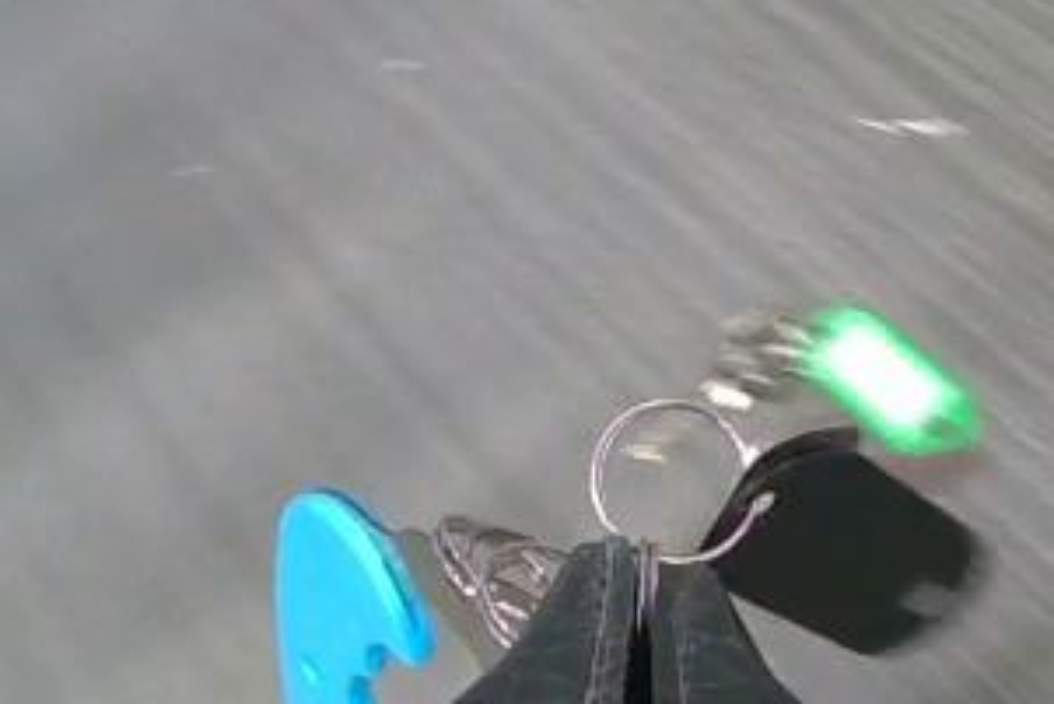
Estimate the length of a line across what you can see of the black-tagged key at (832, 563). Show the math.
True size ~ 4.3 cm
Endpoints: (786, 619), (900, 482)
Apparent size = sqrt((900 - 786)**2 + (619 - 482)**2) = 178 px
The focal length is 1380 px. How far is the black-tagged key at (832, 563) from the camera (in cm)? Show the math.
Depth = focal length * true size / apparent size = 1380 * 4.3 / 178 = 33.3 cm
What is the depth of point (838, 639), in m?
0.31
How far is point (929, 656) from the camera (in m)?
0.31
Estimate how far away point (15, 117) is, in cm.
45.2
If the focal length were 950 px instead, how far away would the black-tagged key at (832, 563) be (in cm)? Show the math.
Depth = focal length * true size / apparent size = 950 * 4.3 / 178 = 22.9 cm
